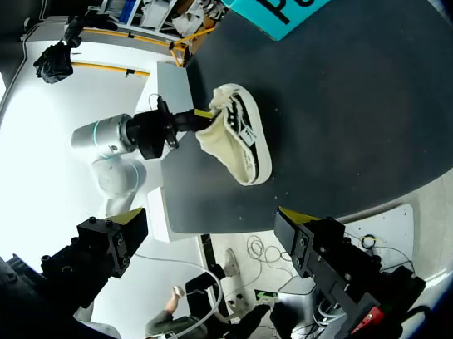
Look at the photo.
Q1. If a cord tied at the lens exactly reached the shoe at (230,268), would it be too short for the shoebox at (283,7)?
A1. no

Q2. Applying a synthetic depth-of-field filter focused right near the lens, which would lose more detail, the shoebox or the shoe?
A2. the shoe

